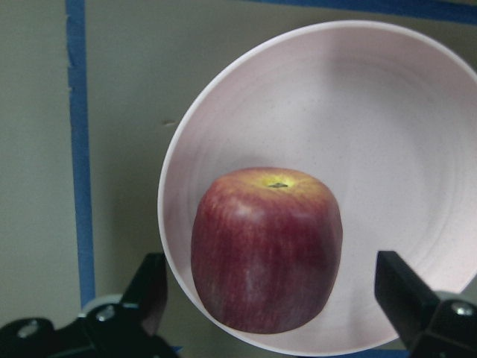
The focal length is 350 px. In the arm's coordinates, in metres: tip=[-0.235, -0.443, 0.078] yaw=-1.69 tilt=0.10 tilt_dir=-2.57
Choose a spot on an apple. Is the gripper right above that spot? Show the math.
Apple: pixel (267, 231)
Where the gripper would land: (269, 262)
Offset right in the picture: about -0.002 m
Offset up in the picture: about 0.020 m
Picture right, in the arm's axes = (cos(yaw), sin(yaw)) = (cos(-1.69), sin(-1.69)) = (-0.119, -0.993)
Picture up, in the arm's axes = (-sin(yaw), cos(yaw)) = (0.993, -0.119)
Move = offset right * picture right + offset up * picture up = -0.002 * (-0.119, -0.993) + 0.020 * (0.993, -0.119) = (0.020, 0.000) m
Target = tip + move = (-0.235, -0.443) + (0.020, 0.000) = (-0.215, -0.443) m
Length of the move = sqrt(0.020^2 + 0.000^2) = 0.02000 m
Lined up (within 0.02 m)? 0.02000 >= 0.02, so no
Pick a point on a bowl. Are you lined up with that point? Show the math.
Bowl: pixel (363, 106)
Where the gripper would land: (269, 262)
Offset right in the picture: about 0.059 m
Offset up in the picture: about 0.064 m
Picture right, in the arm's axes = (cos(yaw), sin(yaw)) = (cos(-1.69), sin(-1.69)) = (-0.119, -0.993)
Picture up, in the arm's axes = (-sin(yaw), cos(yaw)) = (0.993, -0.119)
Move = offset right * picture right + offset up * picture up = 0.059 * (-0.119, -0.993) + 0.064 * (0.993, -0.119) = (0.057, -0.066) m
Target = tip + move = (-0.235, -0.443) + (0.057, -0.066) = (-0.178, -0.509) m
Length of the move = sqrt(0.057^2 + (-0.066)^2) = 0.087 m
Lined up (within 0.02 m)? 0.087 >= 0.02, so no
